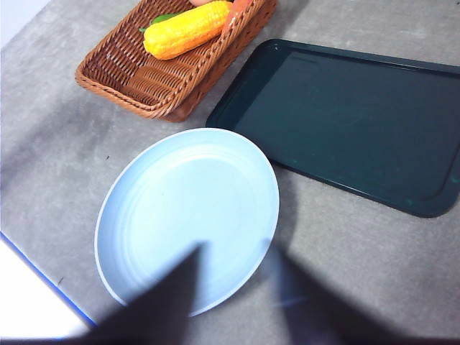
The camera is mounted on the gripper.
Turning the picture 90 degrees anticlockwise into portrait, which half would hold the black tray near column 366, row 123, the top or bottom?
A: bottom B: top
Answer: B
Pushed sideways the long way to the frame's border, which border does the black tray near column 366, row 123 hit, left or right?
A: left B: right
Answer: A
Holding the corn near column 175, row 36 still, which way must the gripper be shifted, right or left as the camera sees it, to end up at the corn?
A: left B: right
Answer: A
